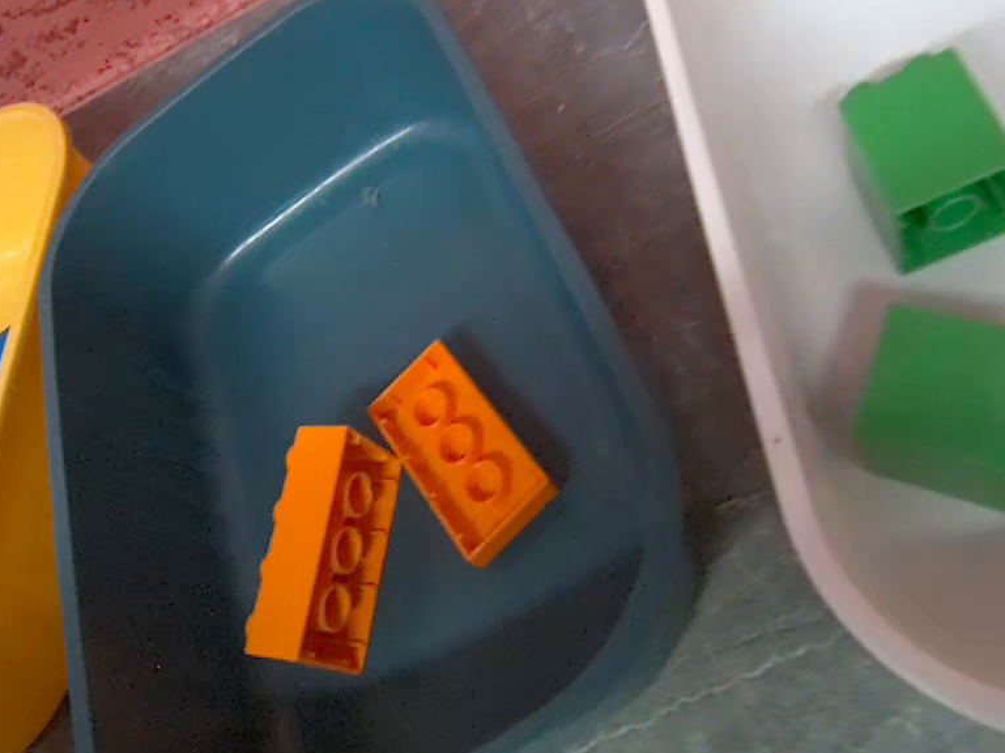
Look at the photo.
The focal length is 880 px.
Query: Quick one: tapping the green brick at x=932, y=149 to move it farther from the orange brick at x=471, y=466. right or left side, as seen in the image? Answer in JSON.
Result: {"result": "left"}
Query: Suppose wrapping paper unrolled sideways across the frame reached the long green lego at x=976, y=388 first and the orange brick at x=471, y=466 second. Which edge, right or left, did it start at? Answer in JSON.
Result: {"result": "right"}
